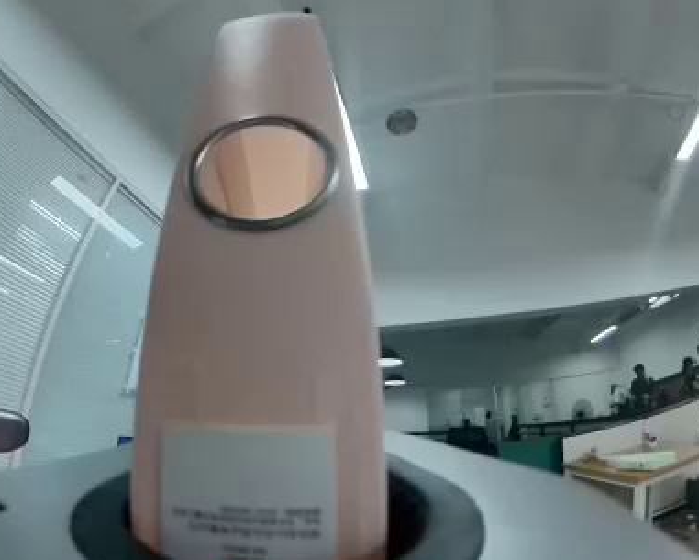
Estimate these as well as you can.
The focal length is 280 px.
Query: Work out how far the white label at x=246, y=494 is from pixel x=461, y=120.
Result: 3115 millimeters
Query: Farther one, the white label at x=246, y=494 or pixel x=527, y=186?
Result: pixel x=527, y=186
Query: Depth of pixel x=474, y=432 from the viewer?
Result: Close to 2269 millimeters.
